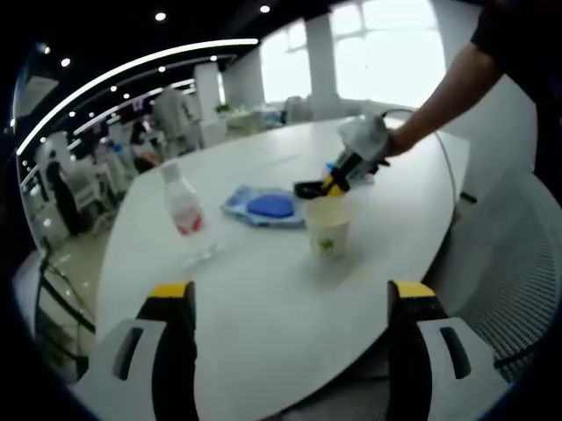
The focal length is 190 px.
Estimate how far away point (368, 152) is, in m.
0.262
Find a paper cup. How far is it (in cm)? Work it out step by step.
Location: (327, 214)
Endpoints: (327, 196), (327, 259)
Span in the image = 259 - 196 = 63 px
Physical span ≈ 9.7 cm
Distance = focal length · physical span / span in the image = 190 · 9.7 / 63 = 29.3 cm
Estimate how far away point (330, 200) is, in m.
0.286
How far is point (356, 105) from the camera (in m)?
2.420
